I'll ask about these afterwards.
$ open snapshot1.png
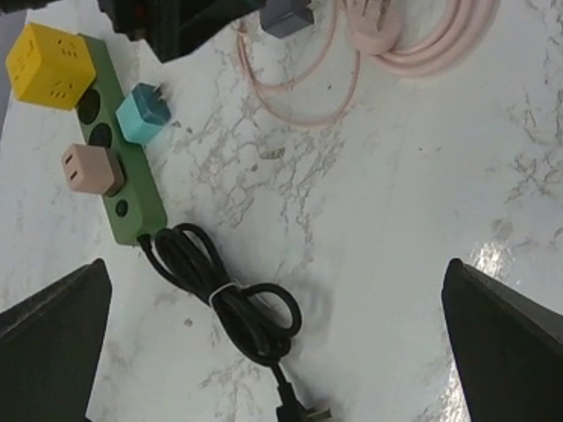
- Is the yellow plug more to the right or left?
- left
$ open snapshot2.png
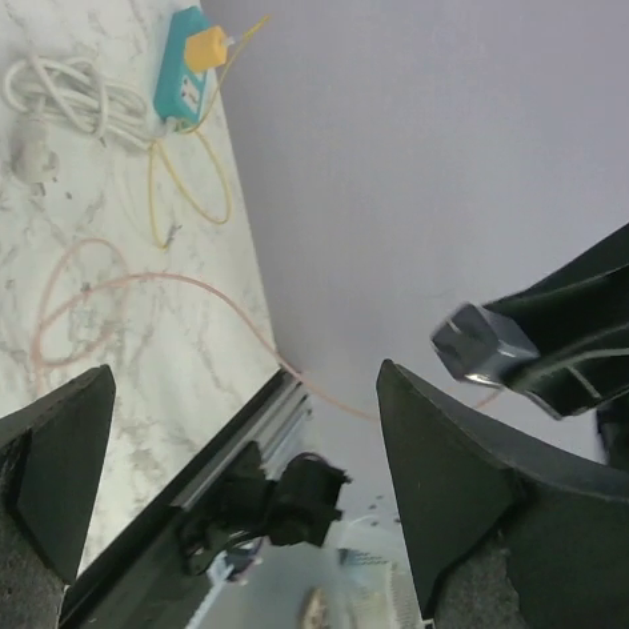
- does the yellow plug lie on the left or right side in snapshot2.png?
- left
